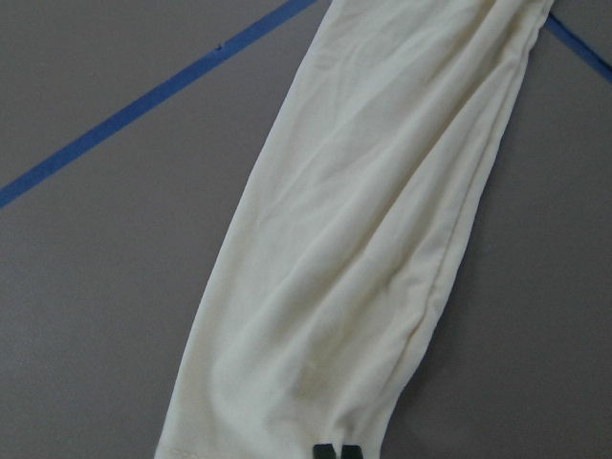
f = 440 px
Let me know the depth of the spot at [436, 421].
Roughly 16.9 cm.
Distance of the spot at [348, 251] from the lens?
Roughly 18.7 cm.
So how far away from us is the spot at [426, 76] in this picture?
Roughly 20.8 cm.
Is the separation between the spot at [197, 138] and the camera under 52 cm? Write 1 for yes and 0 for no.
1
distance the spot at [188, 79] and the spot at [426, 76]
Roughly 11.9 cm.
